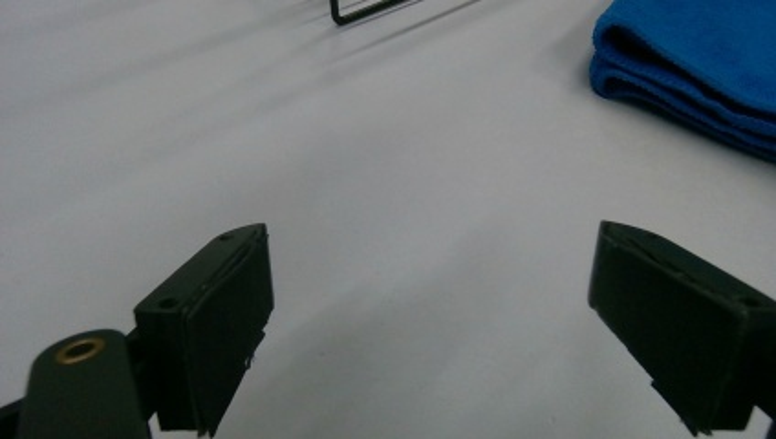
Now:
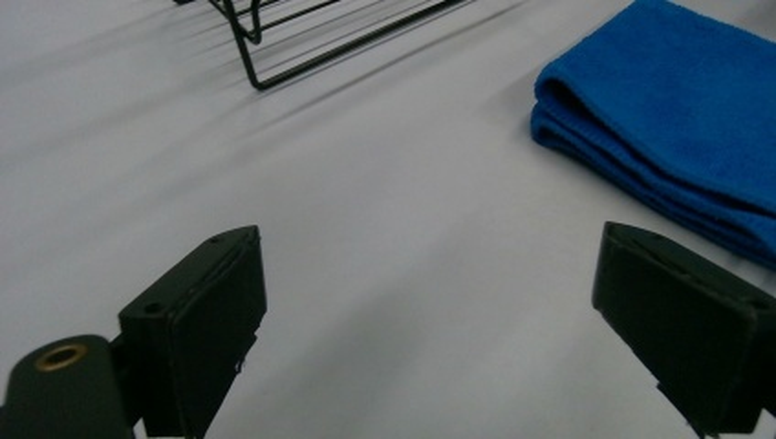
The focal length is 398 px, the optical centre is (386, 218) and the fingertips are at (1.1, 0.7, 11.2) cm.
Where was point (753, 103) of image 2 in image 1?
out of view
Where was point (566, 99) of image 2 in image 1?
[628, 46]
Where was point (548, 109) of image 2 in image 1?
[611, 58]
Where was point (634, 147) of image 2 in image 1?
[706, 83]
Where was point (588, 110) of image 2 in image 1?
[654, 52]
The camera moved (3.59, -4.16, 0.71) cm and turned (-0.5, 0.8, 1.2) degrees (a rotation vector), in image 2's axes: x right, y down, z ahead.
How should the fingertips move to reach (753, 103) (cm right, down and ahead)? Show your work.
In image 1: out of view, so can't triangulate
Estimated depth: about 20.0 cm
Right of the camera: about 18.6 cm
Down from the camera: about -5.9 cm
Offset = (right, down, depth) - fingertips = (18.6, -5.9, 20.0) - (1.1, 0.7, 11.2) = (17.5, -6.6, 8.8) cm
Would closing now pinch that exact spot? no
